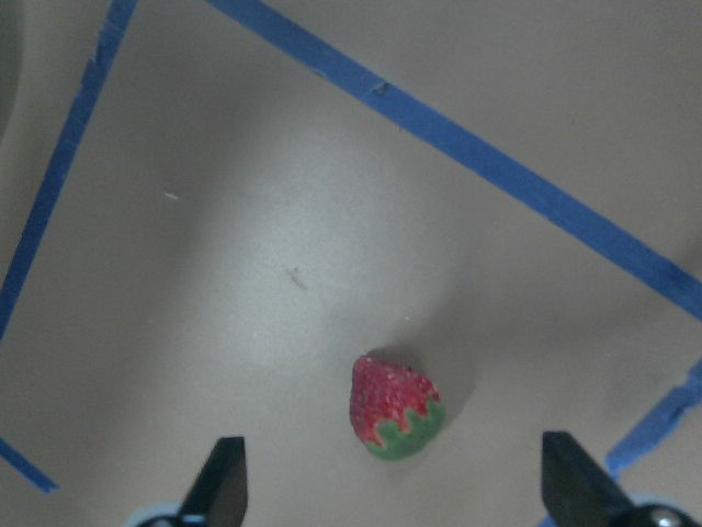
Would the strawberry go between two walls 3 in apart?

yes

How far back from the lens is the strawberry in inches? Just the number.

6.2

